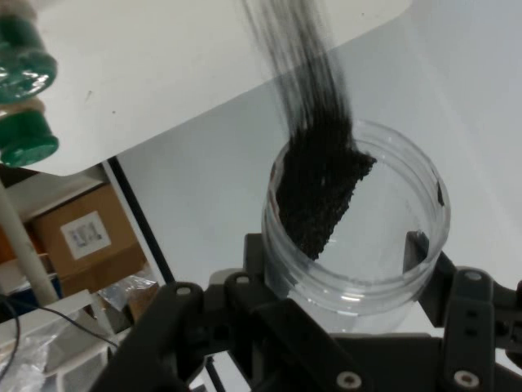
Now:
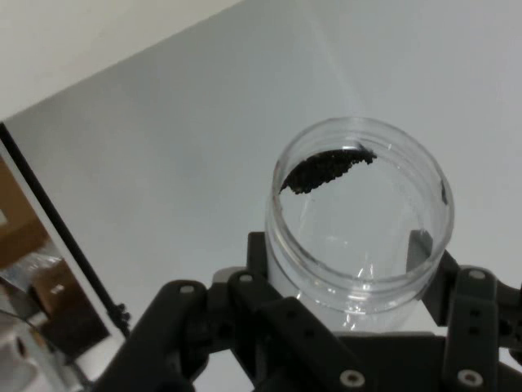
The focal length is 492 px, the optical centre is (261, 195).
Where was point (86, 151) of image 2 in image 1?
[188, 182]
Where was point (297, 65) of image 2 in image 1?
[404, 105]
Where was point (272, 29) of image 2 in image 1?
[380, 68]
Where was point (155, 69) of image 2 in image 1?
[258, 106]
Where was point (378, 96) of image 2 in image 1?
[493, 141]
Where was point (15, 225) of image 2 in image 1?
[117, 248]
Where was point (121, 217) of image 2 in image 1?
[215, 249]
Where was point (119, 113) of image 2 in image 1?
[221, 147]
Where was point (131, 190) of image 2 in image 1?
[226, 223]
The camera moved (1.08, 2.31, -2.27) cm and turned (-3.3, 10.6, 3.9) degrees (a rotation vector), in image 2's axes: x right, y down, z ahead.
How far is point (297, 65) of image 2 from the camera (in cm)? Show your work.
In image 1: (404, 105)
Lens distortion: small
Corrected for the turn = (404, 105) rotated by (3.3, -10.6, -3.9) degrees = (303, 73)
Parallax in y = 73 - 65 = 8 px, too small to triangulate
Depth by eye ≈ 108.6 cm
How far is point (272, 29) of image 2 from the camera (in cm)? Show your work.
In image 1: (380, 68)
Lens distortion: small
Corrected for the turn = (380, 68) rotated by (3.3, -10.6, -3.9) degrees = (278, 36)
Parallax in y = 36 - 29 = 7 px, too small to triangulate
Depth by eye ≈ 109.4 cm
